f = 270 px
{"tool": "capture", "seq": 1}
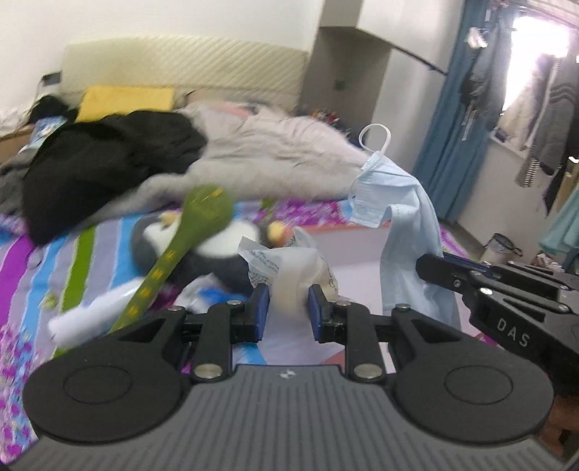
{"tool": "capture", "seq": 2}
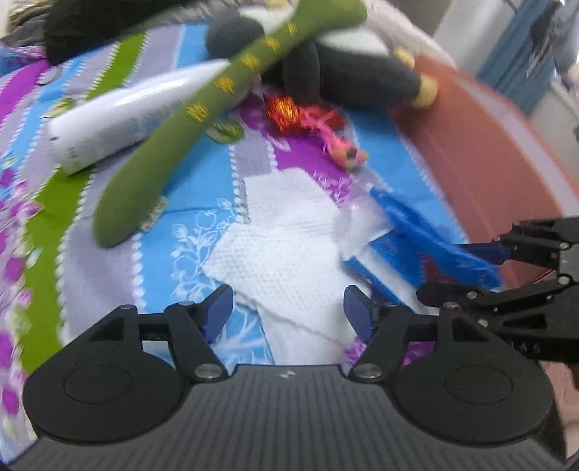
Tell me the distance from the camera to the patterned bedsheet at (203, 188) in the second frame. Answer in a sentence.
Relative to the camera, the patterned bedsheet at (203, 188) in the second frame sits at a depth of 213 mm.

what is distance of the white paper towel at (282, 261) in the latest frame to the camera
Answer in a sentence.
The distance between the camera and the white paper towel at (282, 261) in the latest frame comes out to 192 mm.

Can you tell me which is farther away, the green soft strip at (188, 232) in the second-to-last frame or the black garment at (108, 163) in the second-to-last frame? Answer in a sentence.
Out of the green soft strip at (188, 232) in the second-to-last frame and the black garment at (108, 163) in the second-to-last frame, the one further from the camera is the black garment.

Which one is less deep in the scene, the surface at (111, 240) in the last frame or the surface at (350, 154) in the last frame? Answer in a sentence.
Weighing the surface at (111, 240) in the last frame against the surface at (350, 154) in the last frame for camera distance, the nearer is the surface at (111, 240) in the last frame.

